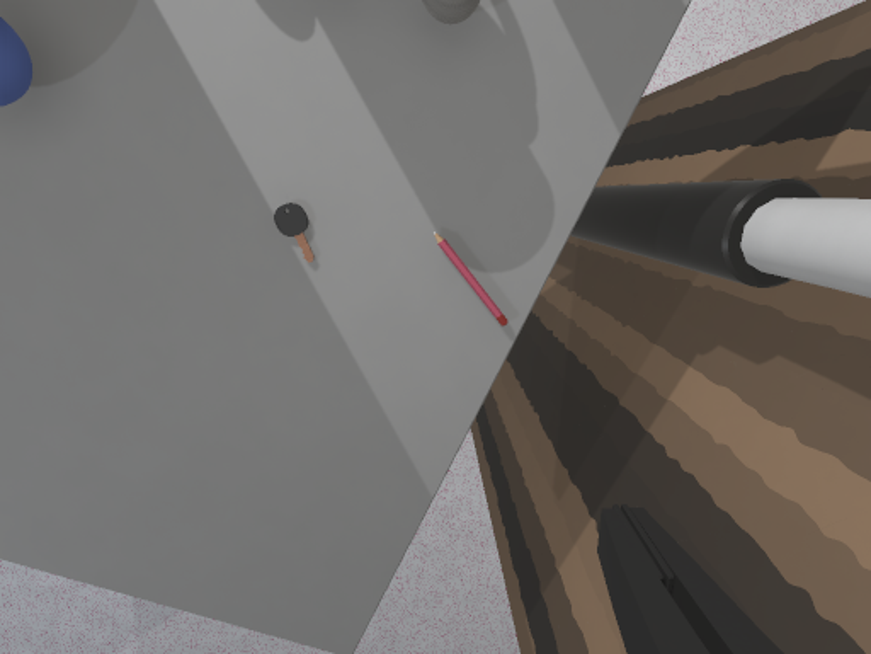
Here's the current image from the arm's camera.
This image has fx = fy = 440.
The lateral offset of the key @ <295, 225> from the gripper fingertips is 0.15 m to the left.
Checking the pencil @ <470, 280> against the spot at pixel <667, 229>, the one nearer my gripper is the pencil @ <470, 280>.
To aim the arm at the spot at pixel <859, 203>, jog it 0.24 m to the right and 0.07 m up.
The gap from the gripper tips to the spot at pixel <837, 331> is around 0.43 m.
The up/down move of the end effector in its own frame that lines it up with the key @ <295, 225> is 0.05 m up.
